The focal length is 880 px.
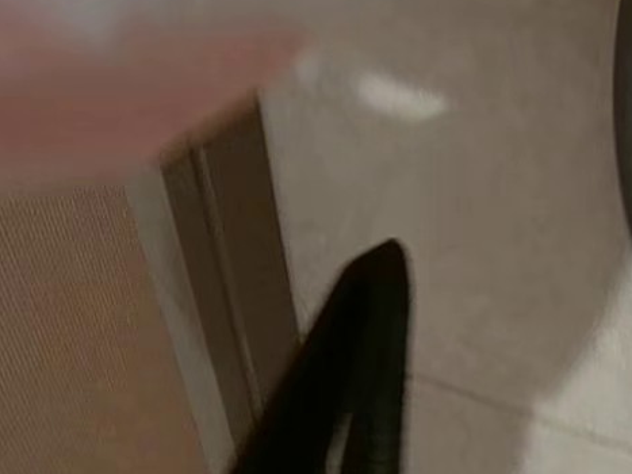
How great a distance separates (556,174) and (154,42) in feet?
0.342

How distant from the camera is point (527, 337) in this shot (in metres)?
0.255

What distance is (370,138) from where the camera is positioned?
244mm

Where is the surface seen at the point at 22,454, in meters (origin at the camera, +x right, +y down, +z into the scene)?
(-0.074, 0.056, 0.243)

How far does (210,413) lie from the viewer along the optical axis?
300 mm

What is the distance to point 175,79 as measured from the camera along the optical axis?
24.5 cm

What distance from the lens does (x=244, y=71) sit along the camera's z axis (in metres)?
0.250

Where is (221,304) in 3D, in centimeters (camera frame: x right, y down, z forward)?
(-2.8, 2.1, 28.7)

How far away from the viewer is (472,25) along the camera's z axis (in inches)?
8.19

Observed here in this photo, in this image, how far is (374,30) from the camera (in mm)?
225

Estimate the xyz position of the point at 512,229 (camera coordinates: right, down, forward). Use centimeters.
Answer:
(5.3, -0.2, 23.4)

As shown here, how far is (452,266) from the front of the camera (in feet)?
0.833

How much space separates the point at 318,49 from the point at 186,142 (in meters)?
0.050

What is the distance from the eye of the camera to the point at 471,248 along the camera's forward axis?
24.6cm

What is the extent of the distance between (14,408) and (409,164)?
117 millimetres

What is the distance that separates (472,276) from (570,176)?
49 mm
